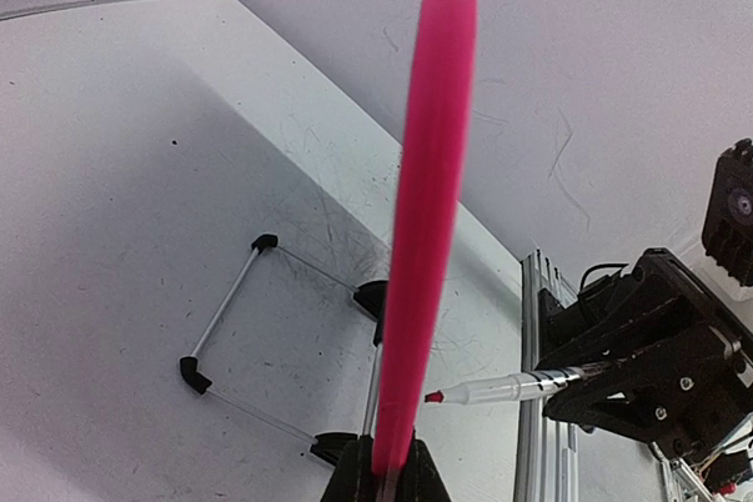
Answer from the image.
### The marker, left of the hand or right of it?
right

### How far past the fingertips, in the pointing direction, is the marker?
45 mm

